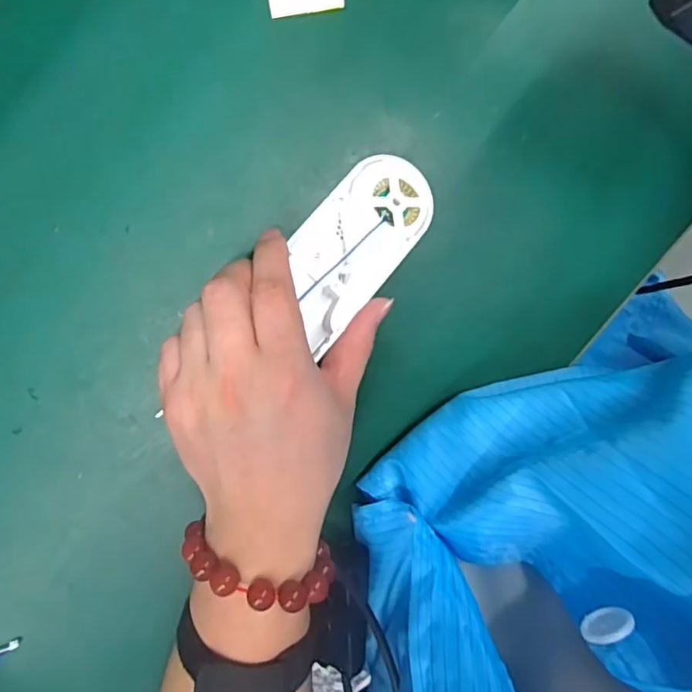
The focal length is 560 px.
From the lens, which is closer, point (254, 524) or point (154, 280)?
point (254, 524)

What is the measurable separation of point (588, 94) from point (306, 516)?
11.16 inches

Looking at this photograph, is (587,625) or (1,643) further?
(1,643)

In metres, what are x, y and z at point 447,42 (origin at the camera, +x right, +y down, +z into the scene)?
(0.054, -0.173, 0.321)

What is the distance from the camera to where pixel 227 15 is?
0.299 m

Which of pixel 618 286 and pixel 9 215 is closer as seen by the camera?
pixel 9 215

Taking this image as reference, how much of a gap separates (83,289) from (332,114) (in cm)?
17.6

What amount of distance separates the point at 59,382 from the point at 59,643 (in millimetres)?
166

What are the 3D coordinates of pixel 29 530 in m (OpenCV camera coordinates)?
(-0.195, 0.112, 0.328)

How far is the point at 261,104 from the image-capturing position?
1.006 ft

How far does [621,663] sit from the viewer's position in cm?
21.6

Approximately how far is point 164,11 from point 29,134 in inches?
3.97

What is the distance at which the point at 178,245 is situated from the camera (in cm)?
31.9

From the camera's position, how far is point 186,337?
267mm

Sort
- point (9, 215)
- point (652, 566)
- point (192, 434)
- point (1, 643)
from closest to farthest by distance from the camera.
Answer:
point (652, 566) → point (192, 434) → point (9, 215) → point (1, 643)

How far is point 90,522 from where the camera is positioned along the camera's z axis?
0.333m

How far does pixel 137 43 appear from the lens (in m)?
0.288

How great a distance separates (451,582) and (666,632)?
0.083 metres

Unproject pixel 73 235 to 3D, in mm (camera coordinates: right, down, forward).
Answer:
(-159, -64, 307)

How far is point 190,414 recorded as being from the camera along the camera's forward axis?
258mm

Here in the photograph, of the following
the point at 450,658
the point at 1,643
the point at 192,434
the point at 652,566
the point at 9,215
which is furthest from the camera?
the point at 1,643

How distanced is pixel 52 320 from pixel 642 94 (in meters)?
0.366

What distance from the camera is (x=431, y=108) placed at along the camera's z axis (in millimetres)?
325
